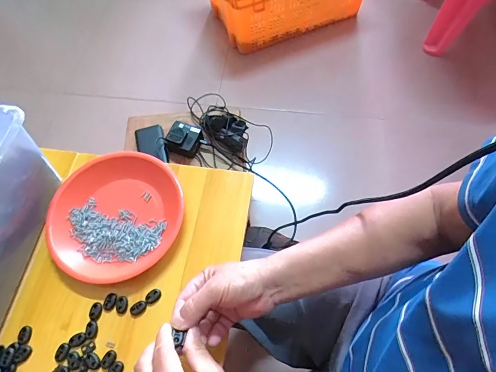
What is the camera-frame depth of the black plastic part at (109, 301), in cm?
43.8
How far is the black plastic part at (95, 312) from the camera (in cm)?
43.5
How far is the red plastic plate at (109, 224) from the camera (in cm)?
47.6
